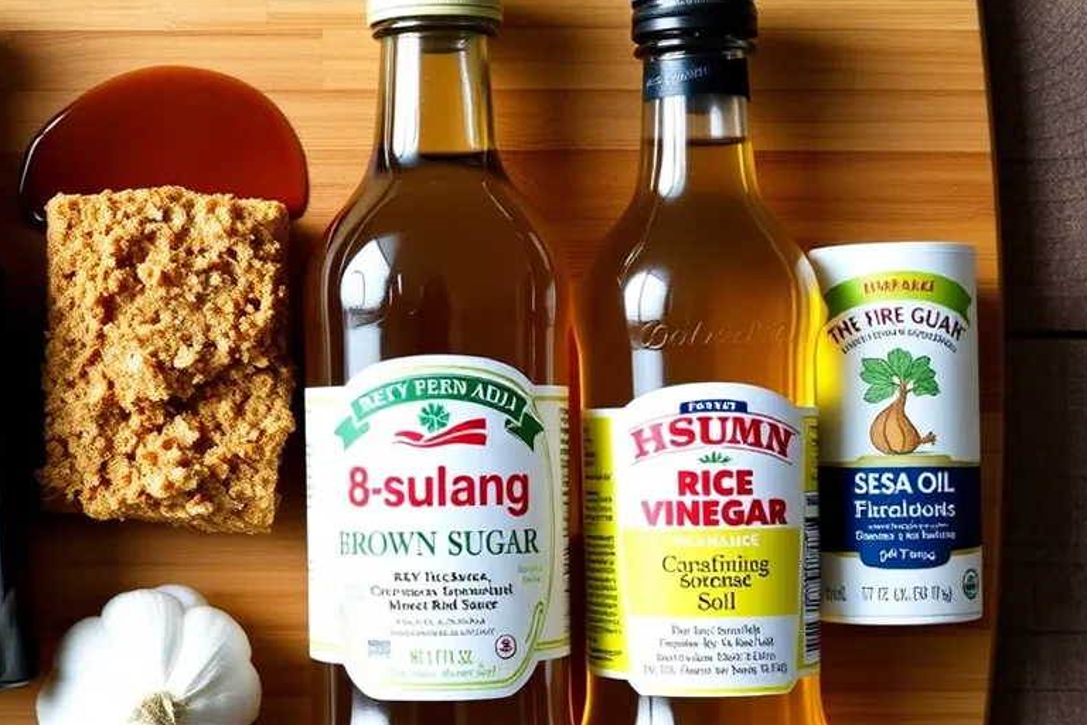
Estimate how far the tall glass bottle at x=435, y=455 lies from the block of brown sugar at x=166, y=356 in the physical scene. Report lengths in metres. It's about 0.074 metres.
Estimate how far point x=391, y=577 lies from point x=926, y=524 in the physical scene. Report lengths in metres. It's about 0.140 metres.
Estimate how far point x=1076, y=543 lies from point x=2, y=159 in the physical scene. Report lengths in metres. It's about 0.317 metres.
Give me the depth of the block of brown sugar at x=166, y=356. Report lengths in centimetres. It's 58.4 centimetres away.
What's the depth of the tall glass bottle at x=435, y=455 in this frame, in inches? Close to 22.4 inches.
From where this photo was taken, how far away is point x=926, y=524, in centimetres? Close to 58.8 centimetres.
